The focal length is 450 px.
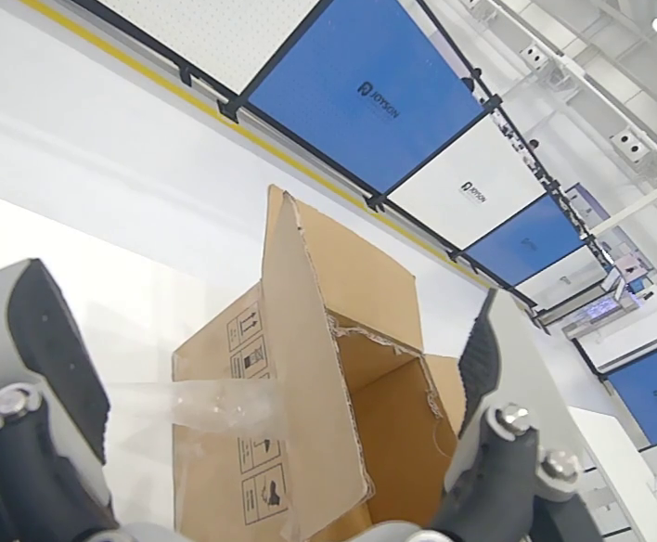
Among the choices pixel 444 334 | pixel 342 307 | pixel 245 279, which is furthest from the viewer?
pixel 444 334

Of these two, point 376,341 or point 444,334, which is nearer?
point 376,341

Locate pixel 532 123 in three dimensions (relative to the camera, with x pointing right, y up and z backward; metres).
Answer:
(2.689, 1.958, -6.204)

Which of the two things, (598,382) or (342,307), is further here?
(598,382)

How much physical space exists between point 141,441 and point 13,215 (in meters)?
0.278

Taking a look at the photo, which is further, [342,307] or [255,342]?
[342,307]

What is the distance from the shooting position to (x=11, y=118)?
4.183 feet

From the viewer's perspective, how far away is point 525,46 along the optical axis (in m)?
6.065

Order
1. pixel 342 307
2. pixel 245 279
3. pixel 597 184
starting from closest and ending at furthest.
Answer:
pixel 342 307 < pixel 245 279 < pixel 597 184

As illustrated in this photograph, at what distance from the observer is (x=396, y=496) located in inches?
23.28

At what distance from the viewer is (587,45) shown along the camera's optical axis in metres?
6.286

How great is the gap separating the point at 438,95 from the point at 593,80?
461.1 cm

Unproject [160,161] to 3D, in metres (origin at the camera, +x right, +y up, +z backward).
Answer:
(-0.692, 0.454, -1.763)

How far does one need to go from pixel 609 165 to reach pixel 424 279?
4.189 meters

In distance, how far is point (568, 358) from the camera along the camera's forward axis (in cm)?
521.0

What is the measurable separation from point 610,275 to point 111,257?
5.346 metres

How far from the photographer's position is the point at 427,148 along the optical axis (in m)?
3.217

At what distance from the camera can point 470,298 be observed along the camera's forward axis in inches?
161.87

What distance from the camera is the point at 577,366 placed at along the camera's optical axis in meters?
5.316

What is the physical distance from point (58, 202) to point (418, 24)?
211.1cm

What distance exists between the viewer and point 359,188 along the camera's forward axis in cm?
335.2

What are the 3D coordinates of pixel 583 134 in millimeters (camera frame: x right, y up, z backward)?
(3350, 1812, -6207)

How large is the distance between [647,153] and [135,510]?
7156 mm
